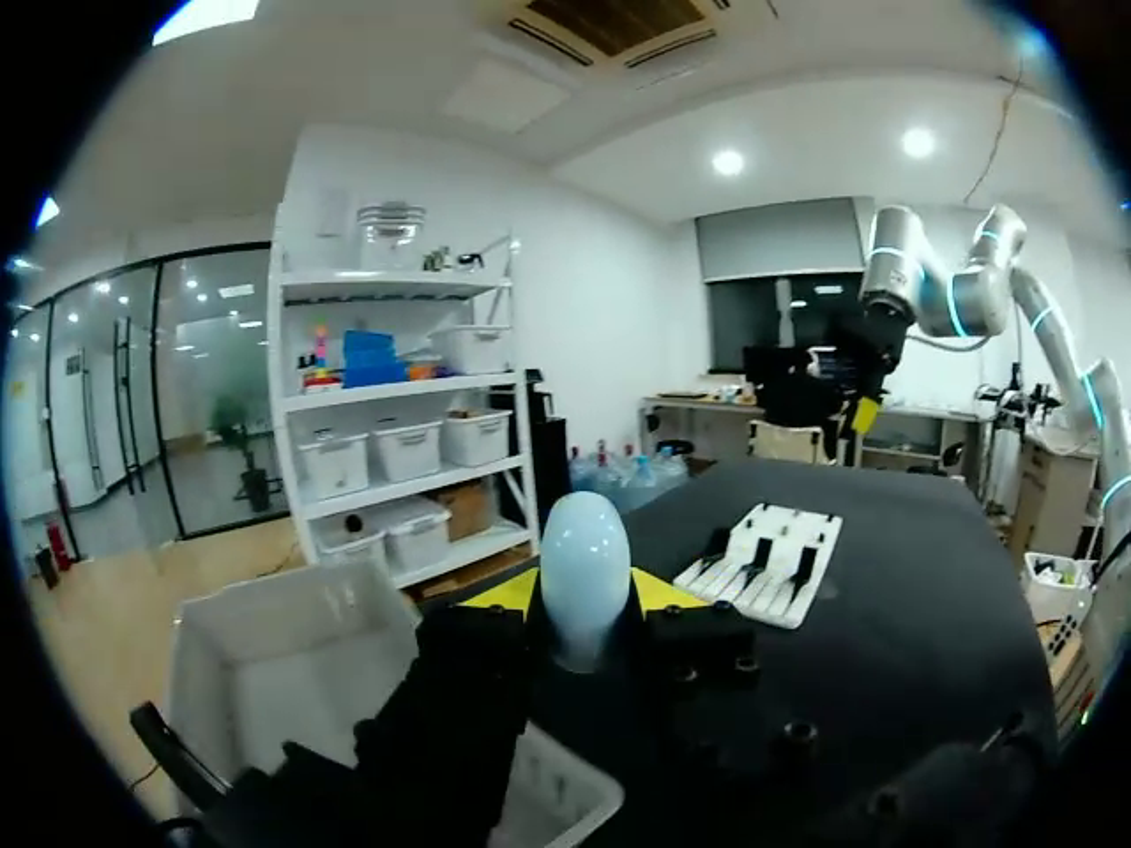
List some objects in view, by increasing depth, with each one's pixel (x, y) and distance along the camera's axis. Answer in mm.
- white metal shelf: [310, 285], 1144 mm
- white storage bin: [336, 545], 1188 mm
- white storage bin: [334, 465], 1206 mm
- white metal shelf: [382, 492], 1321 mm
- white storage bin: [412, 451], 1443 mm
- white storage bin: [416, 529], 1456 mm
- white metal shelf: [451, 384], 1526 mm
- white storage bin: [467, 348], 1586 mm
- white storage bin: [479, 439], 1617 mm
- cardboard box: [469, 504], 1810 mm
- white metal shelf: [502, 536], 1854 mm
- plastic water bottle: [642, 486], 1954 mm
- plastic water bottle: [607, 481], 2076 mm
- plastic water bottle: [582, 470], 2232 mm

